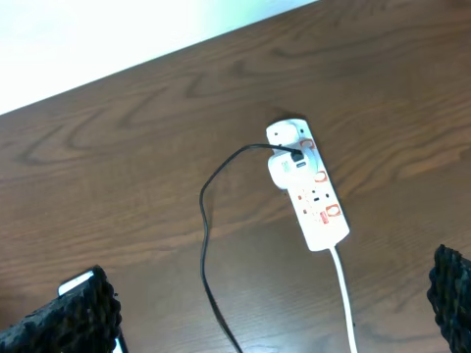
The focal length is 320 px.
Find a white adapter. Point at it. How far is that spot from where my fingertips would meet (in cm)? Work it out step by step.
Where the fingertips would meet: at (261, 291), depth ≈ 9.5 cm
White adapter: at (298, 172), depth ≈ 45.2 cm
Ahead = object depth − fingertip depth = 45.2 − 9.5 = 35.7 cm
Right of the fingertips ≈ 5.2 cm
Down from the fingertips ≈ -3.9 cm
Straight-line distance = √(ahead² + right² + down²) = √(35.7² + 5.2² + (-3.9)²) = 36.3 cm
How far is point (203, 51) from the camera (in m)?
0.580
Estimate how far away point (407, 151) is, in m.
0.498
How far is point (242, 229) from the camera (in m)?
0.503
